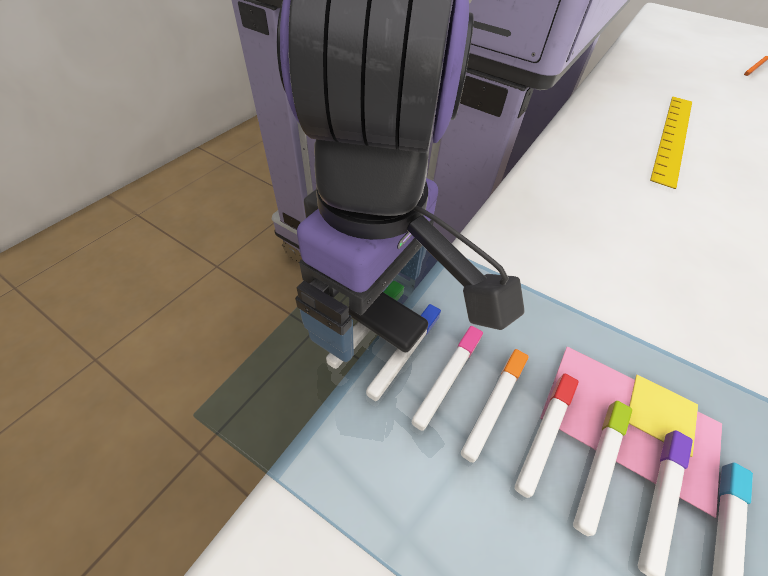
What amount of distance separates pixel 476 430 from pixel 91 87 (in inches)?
67.91

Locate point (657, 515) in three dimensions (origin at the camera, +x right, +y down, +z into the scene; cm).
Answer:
(18.7, 15.5, 26.0)

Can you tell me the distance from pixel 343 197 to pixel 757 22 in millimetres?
2158

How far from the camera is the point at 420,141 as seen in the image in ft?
0.566

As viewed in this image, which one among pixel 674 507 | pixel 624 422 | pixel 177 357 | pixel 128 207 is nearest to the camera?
pixel 674 507

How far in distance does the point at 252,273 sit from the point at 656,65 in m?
1.236

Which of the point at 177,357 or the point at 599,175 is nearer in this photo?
the point at 599,175

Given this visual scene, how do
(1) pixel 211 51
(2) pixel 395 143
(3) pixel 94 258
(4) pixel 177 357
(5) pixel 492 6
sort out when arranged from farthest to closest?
(1) pixel 211 51 → (3) pixel 94 258 → (4) pixel 177 357 → (5) pixel 492 6 → (2) pixel 395 143

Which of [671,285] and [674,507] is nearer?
[674,507]

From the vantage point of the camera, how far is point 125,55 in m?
1.379

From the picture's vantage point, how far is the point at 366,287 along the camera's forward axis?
0.236m

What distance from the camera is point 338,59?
0.484 feet

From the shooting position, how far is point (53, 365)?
1098 millimetres

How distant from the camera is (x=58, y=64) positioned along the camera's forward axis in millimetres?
1236

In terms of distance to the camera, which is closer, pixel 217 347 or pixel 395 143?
pixel 395 143

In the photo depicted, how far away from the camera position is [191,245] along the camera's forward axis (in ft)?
4.625

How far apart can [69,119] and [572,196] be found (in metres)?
1.650

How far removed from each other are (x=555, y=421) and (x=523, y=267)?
17.7 centimetres

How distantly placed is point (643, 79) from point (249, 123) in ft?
5.739

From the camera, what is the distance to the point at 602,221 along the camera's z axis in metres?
0.472

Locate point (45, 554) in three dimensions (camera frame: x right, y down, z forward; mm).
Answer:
(-740, 583, 832)

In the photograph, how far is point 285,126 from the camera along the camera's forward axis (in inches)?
35.84

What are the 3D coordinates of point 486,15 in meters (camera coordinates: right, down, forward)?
(0.140, -0.373, 0.521)
